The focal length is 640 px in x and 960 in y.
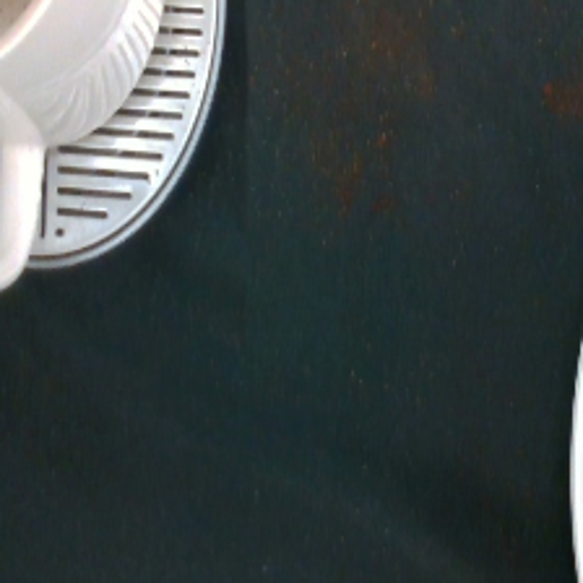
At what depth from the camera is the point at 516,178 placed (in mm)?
289

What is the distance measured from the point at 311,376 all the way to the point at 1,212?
133 millimetres

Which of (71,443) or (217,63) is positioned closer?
(217,63)

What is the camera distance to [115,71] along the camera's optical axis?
23.8 cm

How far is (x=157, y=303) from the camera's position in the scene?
0.942 ft

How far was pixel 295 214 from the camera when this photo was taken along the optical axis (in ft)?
0.945

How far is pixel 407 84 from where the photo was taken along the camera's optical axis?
0.945ft

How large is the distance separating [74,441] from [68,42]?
0.134 metres

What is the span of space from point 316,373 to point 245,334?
0.111 feet

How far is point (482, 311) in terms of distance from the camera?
29.0 cm

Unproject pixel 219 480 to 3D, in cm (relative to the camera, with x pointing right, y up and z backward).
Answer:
(-3.7, -5.6, -28.8)

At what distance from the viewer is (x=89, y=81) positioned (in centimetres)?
22.5

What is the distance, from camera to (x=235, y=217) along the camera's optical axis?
0.287 metres

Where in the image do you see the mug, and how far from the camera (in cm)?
[45, 58], 19.2 cm

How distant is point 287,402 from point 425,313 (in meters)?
0.068

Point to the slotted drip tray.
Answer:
(123, 144)

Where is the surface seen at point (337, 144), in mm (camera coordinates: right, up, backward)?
(16, 45, -288)

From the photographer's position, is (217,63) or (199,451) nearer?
(217,63)
